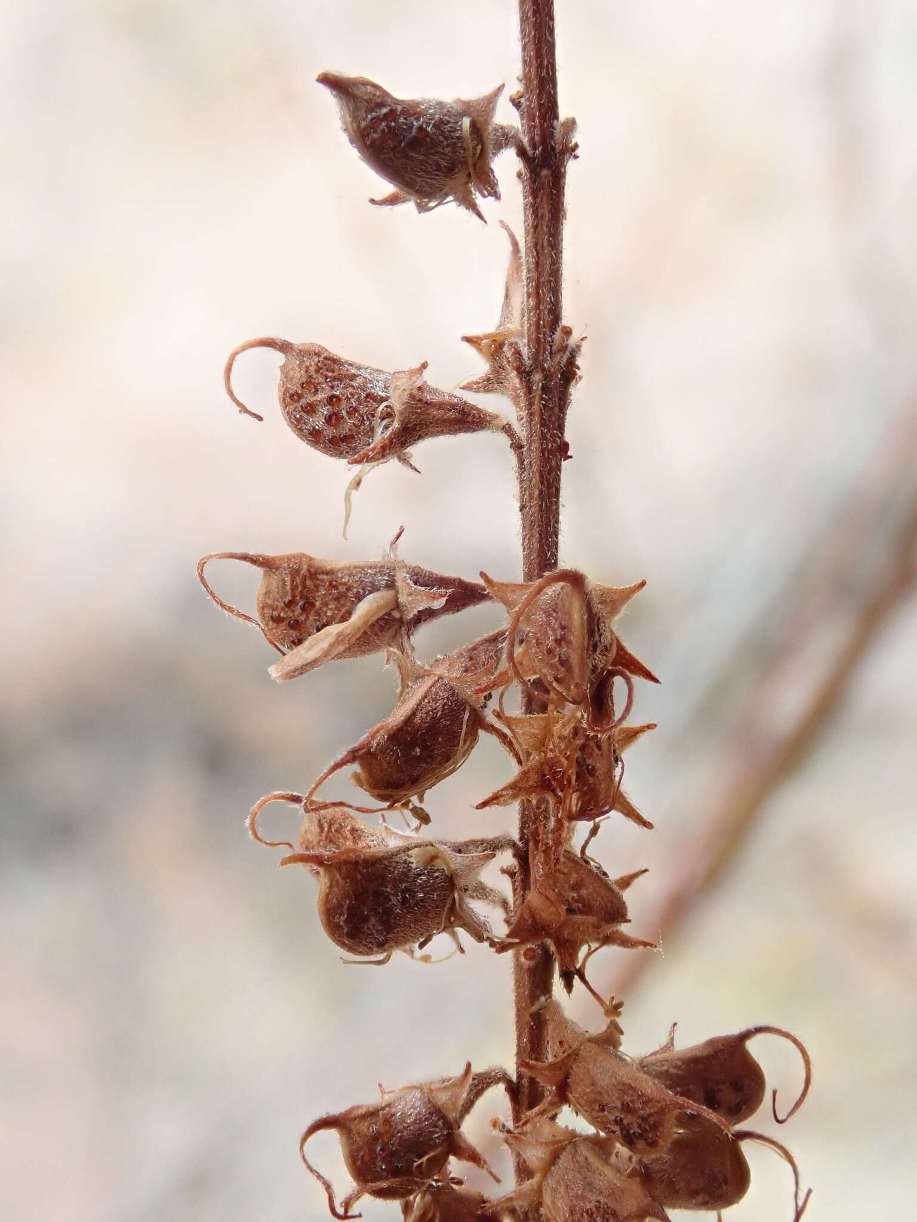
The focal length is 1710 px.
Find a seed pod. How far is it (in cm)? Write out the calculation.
Position in the image: (341, 605)
Endpoints: (217, 605), (488, 595)
Apparent size = √((488 - 217)² + (605 - 595)²) = 271 px
Actual size ≈ 1.1 cm
Distance = focal length × actual size / apparent size = 1710 × 1.1 / 271 = 6.9 cm
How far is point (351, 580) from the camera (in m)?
0.066
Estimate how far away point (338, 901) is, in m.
0.064
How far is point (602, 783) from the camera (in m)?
0.062
